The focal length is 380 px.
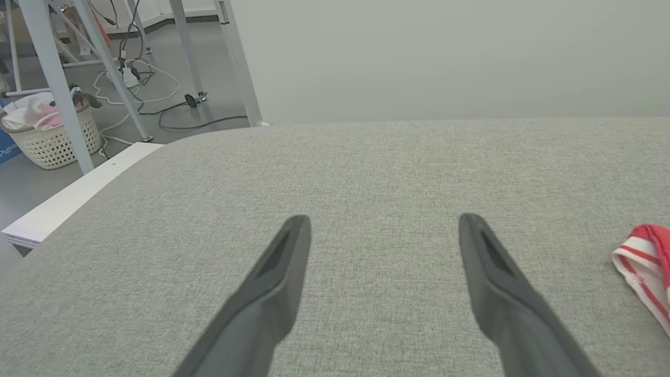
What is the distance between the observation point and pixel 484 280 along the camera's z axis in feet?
0.26

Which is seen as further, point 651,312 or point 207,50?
point 207,50

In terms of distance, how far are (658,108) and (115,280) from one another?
28.89 inches

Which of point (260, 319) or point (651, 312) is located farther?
point (651, 312)

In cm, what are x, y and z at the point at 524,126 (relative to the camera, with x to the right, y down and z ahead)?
(19.5, -6.5, 37.3)

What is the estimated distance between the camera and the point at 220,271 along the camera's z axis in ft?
0.85

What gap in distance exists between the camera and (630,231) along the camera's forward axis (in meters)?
0.22

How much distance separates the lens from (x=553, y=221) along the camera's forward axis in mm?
241

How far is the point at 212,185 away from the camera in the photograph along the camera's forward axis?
13.96 inches

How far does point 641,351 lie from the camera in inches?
6.47

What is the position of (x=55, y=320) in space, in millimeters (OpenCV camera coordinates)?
(-180, 85, 251)

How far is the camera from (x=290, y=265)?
0.282 ft

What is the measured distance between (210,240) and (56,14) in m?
2.75

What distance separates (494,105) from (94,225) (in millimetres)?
570

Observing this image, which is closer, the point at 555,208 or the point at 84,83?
the point at 555,208

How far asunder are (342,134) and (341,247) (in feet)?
0.60

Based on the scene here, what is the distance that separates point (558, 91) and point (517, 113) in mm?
69

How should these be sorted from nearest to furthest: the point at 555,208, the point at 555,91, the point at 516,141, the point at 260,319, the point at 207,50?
the point at 260,319
the point at 555,208
the point at 516,141
the point at 555,91
the point at 207,50

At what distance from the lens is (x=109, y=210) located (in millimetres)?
360

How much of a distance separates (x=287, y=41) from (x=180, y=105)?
1133 millimetres

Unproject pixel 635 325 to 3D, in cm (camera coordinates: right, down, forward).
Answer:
(15.4, 7.1, 17.4)

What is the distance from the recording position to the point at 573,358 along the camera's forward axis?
5.9cm

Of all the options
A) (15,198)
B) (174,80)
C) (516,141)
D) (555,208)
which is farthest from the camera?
(174,80)
